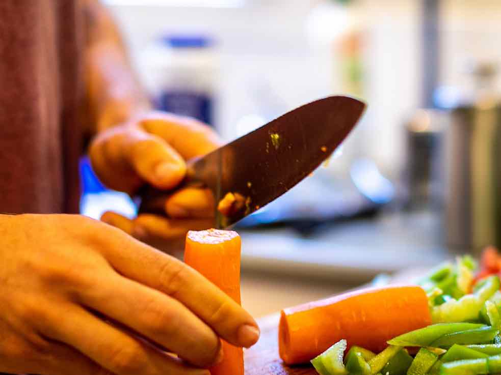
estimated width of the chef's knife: 4.3 centimetres.
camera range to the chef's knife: 78.8 centimetres.
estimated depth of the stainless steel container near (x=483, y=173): 138.9 centimetres.
